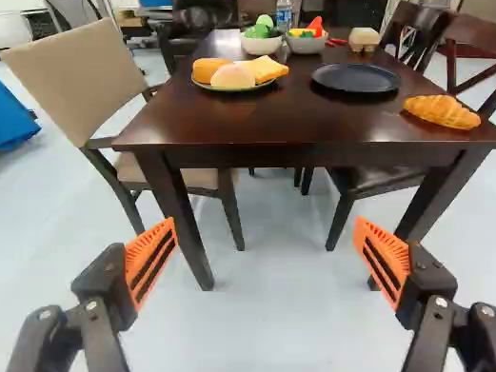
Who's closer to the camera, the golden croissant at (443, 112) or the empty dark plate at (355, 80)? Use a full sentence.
From the camera's viewpoint, the closer of the golden croissant at (443, 112) and the empty dark plate at (355, 80) is the golden croissant.
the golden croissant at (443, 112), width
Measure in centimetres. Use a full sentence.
From the image, the width of the golden croissant at (443, 112) is estimated at 6.8 centimetres.
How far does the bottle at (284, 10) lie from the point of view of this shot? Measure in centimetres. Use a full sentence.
From the viewpoint of this photo, the bottle at (284, 10) is 89.6 centimetres away.
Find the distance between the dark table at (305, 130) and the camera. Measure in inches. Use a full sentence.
The distance from the camera to the dark table at (305, 130) is 18.3 inches.
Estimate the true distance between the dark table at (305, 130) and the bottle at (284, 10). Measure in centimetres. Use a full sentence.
As the crow flies, the dark table at (305, 130) to the bottle at (284, 10) is 71.6 centimetres.
